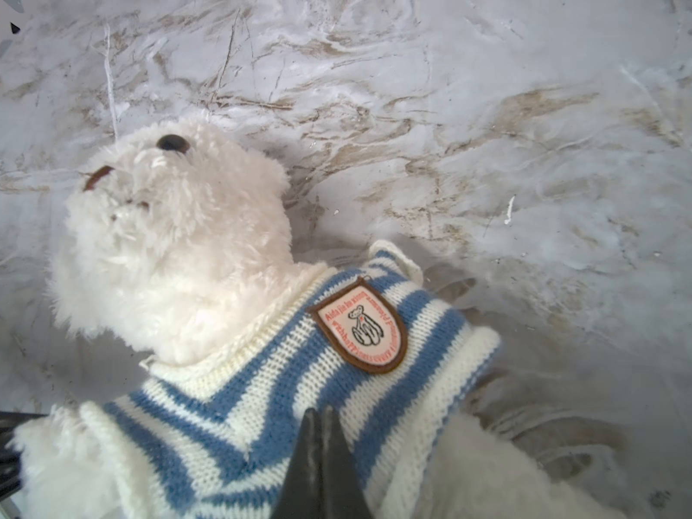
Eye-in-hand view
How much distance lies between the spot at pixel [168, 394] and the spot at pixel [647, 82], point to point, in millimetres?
314 mm
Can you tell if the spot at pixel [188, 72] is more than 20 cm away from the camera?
yes
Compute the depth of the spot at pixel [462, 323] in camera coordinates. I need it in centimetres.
12.2 cm
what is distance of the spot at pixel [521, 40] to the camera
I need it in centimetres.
22.3 cm
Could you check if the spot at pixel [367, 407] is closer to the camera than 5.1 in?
yes
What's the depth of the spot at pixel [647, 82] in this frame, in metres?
0.201 m
